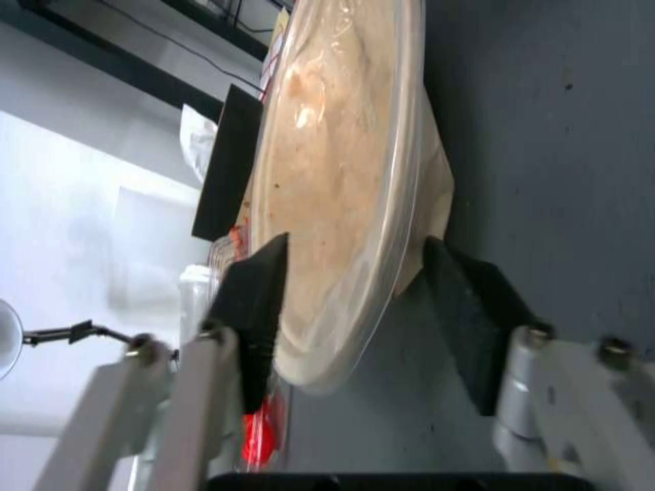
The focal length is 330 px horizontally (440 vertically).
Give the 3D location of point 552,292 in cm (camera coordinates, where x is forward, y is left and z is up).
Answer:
(11.3, -7.7, -1.2)

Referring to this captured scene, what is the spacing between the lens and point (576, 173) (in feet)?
0.371

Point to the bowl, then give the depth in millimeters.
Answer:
(335,171), 212 millimeters

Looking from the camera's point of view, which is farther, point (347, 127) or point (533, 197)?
point (347, 127)

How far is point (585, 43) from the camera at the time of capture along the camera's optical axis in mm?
119

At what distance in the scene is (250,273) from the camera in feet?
0.320

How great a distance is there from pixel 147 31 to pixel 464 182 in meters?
1.015

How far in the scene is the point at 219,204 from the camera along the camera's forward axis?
0.673 meters

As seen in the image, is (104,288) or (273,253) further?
(104,288)

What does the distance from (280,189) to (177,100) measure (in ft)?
2.260

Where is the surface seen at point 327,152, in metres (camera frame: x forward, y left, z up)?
(0.224, 0.001, 0.047)

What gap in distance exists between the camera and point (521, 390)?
0.252 ft

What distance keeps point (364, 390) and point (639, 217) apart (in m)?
0.142

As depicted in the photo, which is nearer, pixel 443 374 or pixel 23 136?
pixel 443 374

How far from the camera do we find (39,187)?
68.9 centimetres

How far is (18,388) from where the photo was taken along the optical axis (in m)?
0.984

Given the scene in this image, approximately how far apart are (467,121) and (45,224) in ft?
2.983

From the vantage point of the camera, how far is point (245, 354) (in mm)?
79
